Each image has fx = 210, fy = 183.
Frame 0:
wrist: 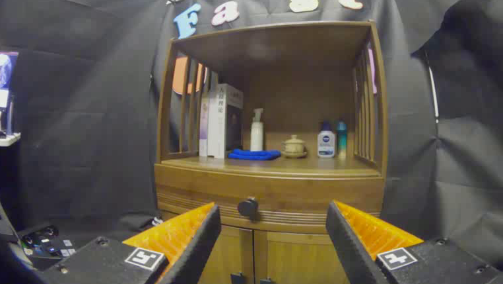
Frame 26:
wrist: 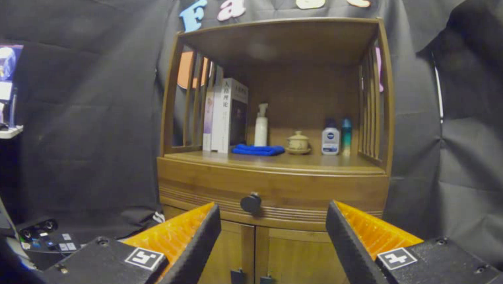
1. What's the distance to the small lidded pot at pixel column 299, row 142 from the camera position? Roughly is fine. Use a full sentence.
Measured from the camera, the small lidded pot at pixel column 299, row 142 is 69 centimetres away.
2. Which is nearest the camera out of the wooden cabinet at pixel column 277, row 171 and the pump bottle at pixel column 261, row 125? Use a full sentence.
Comparing how far the wooden cabinet at pixel column 277, row 171 and the pump bottle at pixel column 261, row 125 are from the camera, the nearer is the wooden cabinet.
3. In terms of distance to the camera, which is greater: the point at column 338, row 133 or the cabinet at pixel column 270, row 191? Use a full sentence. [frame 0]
Comparing how far the point at column 338, row 133 and the cabinet at pixel column 270, row 191 are from the camera, the farther is the point at column 338, row 133.
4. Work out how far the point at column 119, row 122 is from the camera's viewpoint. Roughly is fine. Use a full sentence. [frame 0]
Seen from the camera, the point at column 119, row 122 lies at a depth of 116 centimetres.
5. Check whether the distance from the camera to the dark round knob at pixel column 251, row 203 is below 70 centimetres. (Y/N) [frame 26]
Y
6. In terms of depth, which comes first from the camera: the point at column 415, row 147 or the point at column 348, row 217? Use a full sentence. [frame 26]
Depth-wise, of the point at column 415, row 147 and the point at column 348, row 217, the nearer is the point at column 348, row 217.
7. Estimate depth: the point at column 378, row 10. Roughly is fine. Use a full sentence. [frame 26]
Measured from the camera, the point at column 378, row 10 is 84 centimetres away.
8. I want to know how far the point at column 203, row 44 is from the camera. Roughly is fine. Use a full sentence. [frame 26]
The point at column 203, row 44 is at a depth of 59 centimetres.
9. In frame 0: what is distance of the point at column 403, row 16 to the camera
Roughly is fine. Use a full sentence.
Relative to the camera, the point at column 403, row 16 sits at a depth of 79 centimetres.
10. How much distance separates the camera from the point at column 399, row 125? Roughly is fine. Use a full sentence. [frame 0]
The point at column 399, row 125 lies at roughly 85 centimetres from the camera.
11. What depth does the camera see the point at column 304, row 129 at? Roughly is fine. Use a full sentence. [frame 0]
Relative to the camera, the point at column 304, row 129 sits at a depth of 76 centimetres.
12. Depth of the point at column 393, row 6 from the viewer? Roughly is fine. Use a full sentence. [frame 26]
From the lens, the point at column 393, row 6 is about 80 centimetres away.
